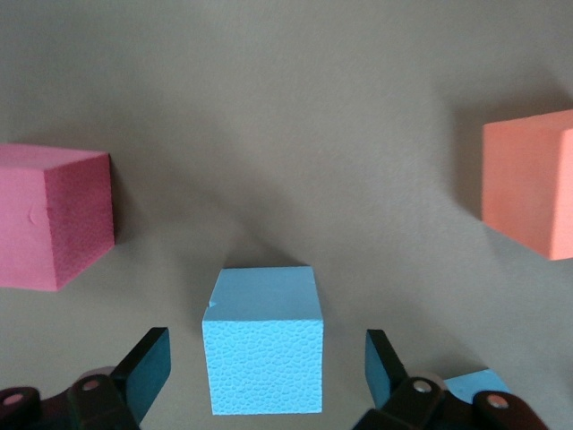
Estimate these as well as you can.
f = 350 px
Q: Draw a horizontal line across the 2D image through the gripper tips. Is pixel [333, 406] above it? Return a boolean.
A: false
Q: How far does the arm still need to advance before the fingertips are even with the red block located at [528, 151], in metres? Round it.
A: approx. 0.01 metres
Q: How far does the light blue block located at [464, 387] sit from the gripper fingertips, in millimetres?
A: approx. 166 millimetres
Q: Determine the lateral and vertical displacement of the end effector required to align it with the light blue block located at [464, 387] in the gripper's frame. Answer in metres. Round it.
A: right by 0.13 metres, down by 0.06 metres
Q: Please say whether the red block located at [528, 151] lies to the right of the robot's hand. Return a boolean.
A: true
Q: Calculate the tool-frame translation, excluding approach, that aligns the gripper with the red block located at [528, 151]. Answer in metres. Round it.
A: right by 0.13 metres, up by 0.09 metres
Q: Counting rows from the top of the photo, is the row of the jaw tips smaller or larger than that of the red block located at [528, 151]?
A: larger
